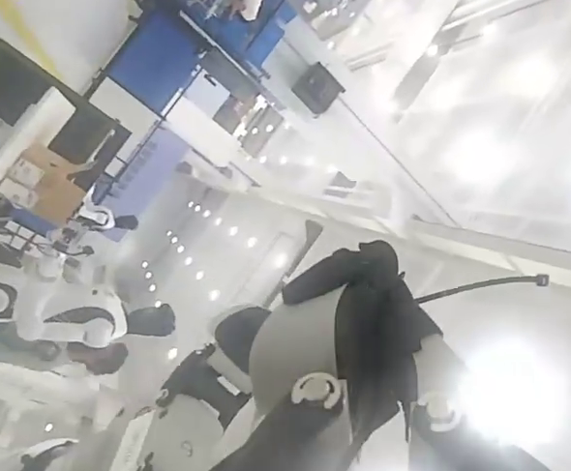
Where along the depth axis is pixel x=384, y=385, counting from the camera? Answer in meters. 0.116 m.
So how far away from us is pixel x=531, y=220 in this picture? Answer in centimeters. 484.6 cm.
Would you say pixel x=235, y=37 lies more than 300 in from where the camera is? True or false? False.
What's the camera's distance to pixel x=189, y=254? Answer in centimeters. 736.3 cm.
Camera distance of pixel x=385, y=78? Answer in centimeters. 681.6 cm.
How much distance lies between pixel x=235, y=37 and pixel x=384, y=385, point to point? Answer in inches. 242.9 in.
